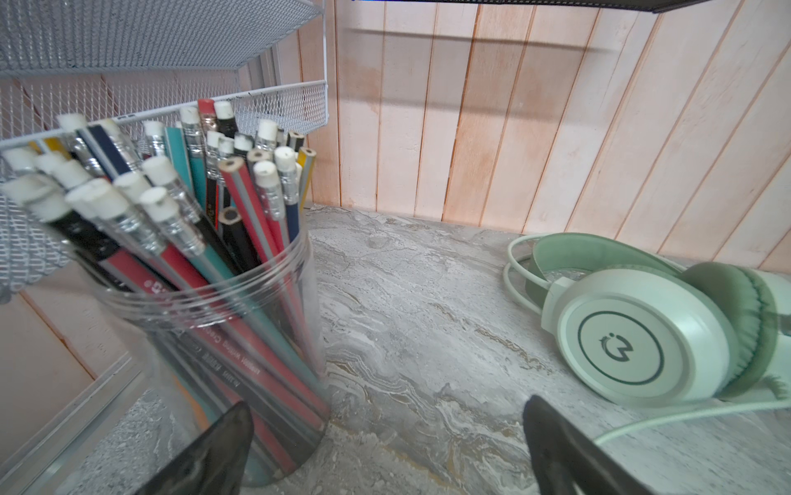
Q: Do we move right or left to line up with the green earcup @ [642, 334]?
A: right
Q: How far forward until the jaws are level with the green earcup @ [642, 334]?
A: about 8.7 cm
